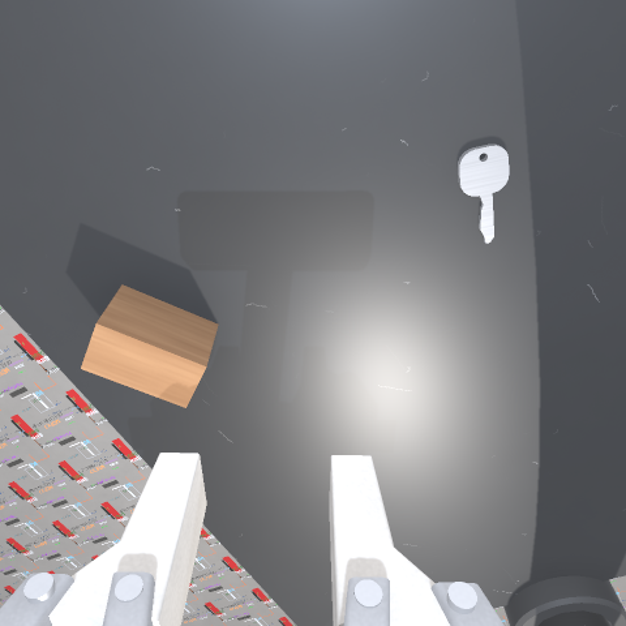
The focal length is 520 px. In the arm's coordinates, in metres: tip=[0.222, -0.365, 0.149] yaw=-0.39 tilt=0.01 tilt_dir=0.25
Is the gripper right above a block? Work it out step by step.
Block: at (150, 346)
Spot straight below the gripper: (289, 216)
Error right in the picture ~ -0.069 m
Error up in the picture ~ -0.052 m
Picture right, in the arm's axes = (cos(yaw), sin(yaw)) = (cos(-0.39), sin(-0.39)) = (0.925, -0.380)
Picture up, in the arm's axes = (-sin(yaw), cos(yaw)) = (0.380, 0.925)
Move = error right * picture right + error up * picture up = -0.069 * (0.925, -0.380) + (-0.052) * (0.380, 0.925) = (-0.084, -0.022) m
Goal = tip + move = (0.222, -0.365) + (-0.084, -0.022) = (0.138, -0.387) m
Length of the move = sqrt((-0.084)**2 + (-0.022)**2) = 0.087 m
Lined up (within 0.02 m)? 0.087 >= 0.02, so no
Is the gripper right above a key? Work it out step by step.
Key: at (484, 180)
Spot straight below the gripper: (289, 216)
Error right in the picture ~ 0.095 m
Error up in the picture ~ 0.019 m
Picture right, in the arm's axes = (cos(yaw), sin(yaw)) = (cos(-0.39), sin(-0.39)) = (0.925, -0.380)
Picture up, in the arm's axes = (-sin(yaw), cos(yaw)) = (0.380, 0.925)
Move = error right * picture right + error up * picture up = 0.095 * (0.925, -0.380) + 0.019 * (0.380, 0.925) = (0.095, -0.019) m
Goal = tip + move = (0.222, -0.365) + (0.095, -0.019) = (0.317, -0.384) m
Length of the move = sqrt(0.095**2 + (-0.019)**2) = 0.097 m
Lined up (within 0.02 m)? 0.097 >= 0.02, so no
